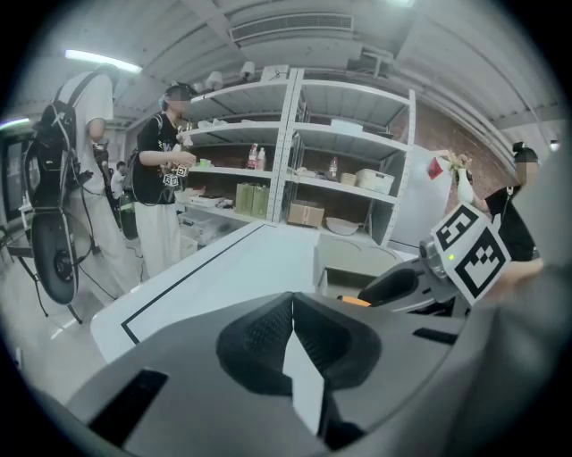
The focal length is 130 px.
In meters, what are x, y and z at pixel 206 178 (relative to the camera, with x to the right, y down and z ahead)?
(-1.348, -0.832, 1.950)

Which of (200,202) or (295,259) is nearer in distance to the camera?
(295,259)

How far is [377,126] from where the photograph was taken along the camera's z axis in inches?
46.48

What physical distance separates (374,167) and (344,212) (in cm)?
66.9

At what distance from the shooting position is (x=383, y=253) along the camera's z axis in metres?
0.335

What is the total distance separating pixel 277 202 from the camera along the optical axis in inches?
44.70

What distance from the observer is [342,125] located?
0.833 metres

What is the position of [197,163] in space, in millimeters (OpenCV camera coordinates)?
(-1066, -769, 1338)

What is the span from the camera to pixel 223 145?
1748 millimetres

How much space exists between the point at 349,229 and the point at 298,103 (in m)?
1.506

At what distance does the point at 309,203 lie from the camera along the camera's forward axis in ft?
4.385

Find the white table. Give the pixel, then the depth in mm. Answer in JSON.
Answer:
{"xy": [223, 268], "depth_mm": 251}

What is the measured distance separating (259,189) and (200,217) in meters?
0.894

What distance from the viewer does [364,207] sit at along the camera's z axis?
1.543 metres

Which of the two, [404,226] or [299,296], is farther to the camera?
[404,226]

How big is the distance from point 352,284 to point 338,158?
161.8 cm

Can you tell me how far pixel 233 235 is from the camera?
39.9 centimetres

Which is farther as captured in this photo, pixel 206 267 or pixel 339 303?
pixel 206 267
